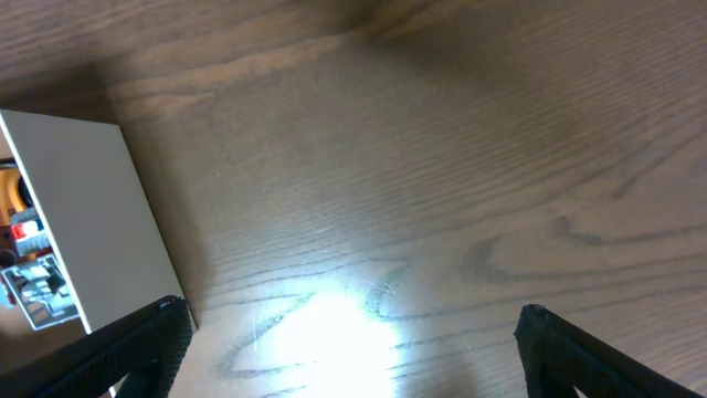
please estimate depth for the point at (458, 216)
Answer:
roughly 29.5 cm
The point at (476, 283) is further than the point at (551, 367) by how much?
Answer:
roughly 21.9 cm
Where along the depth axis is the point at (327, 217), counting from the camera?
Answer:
roughly 29.7 cm
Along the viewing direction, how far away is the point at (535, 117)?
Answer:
roughly 28.5 cm
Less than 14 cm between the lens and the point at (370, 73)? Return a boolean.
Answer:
false
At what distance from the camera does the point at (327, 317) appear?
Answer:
roughly 30.6 cm
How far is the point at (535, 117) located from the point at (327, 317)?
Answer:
roughly 23.7 cm
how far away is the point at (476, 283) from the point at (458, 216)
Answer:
roughly 6.0 cm
